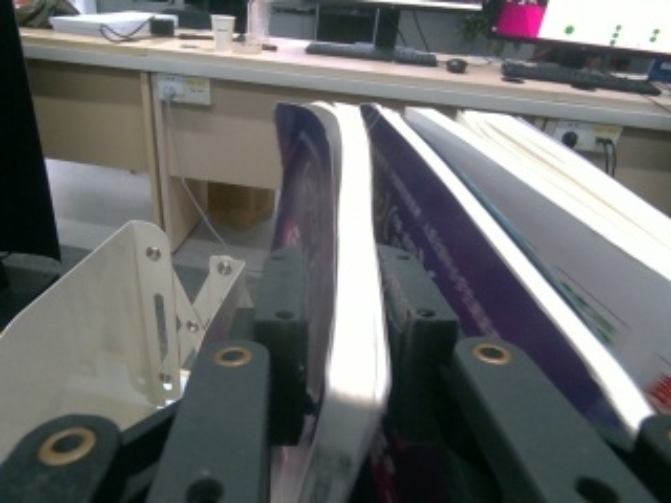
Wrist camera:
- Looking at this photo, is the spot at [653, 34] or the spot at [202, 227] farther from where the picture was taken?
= spot at [202, 227]
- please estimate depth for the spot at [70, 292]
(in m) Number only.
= 0.22
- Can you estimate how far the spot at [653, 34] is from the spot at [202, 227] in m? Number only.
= 1.72
